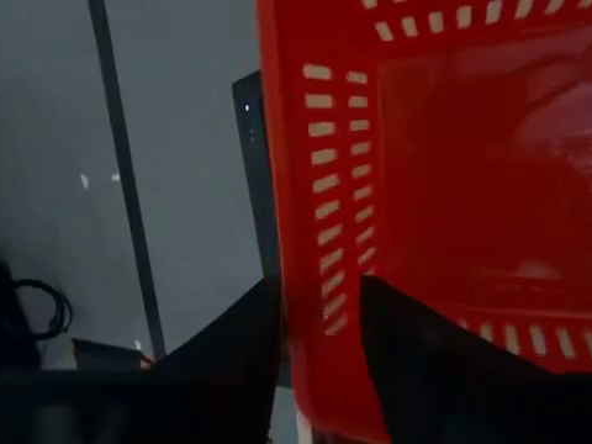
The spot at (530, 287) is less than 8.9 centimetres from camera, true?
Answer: No.
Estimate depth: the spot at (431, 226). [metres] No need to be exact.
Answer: 0.19
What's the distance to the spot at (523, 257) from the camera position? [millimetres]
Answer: 180
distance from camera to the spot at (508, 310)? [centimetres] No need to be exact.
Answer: 18
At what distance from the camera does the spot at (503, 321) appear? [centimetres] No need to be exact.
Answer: 18
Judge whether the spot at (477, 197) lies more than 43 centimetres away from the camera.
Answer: No.
